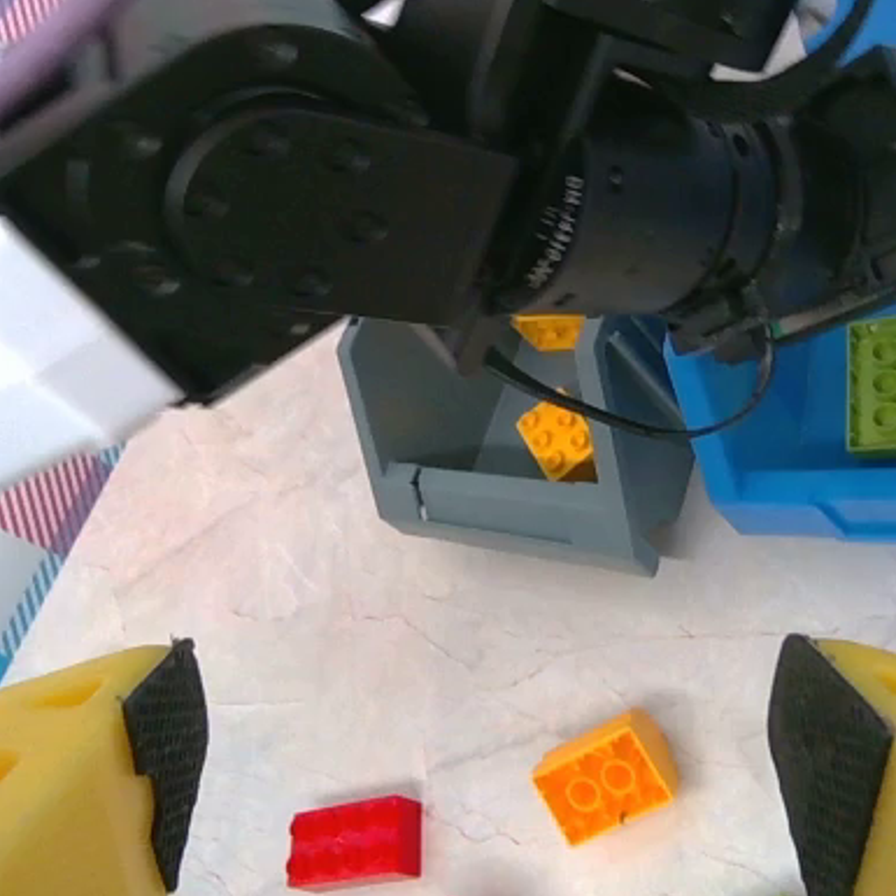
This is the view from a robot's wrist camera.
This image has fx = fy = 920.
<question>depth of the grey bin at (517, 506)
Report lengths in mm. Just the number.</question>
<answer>413</answer>
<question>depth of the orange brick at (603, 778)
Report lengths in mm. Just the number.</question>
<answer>351</answer>
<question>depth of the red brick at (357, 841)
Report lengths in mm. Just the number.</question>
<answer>409</answer>
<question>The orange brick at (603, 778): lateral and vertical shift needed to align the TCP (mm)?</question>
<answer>right 49 and down 233</answer>
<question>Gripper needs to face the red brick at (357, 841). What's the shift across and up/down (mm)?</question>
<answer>left 54 and down 309</answer>
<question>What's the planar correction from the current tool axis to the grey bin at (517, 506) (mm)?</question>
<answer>right 18 and down 175</answer>
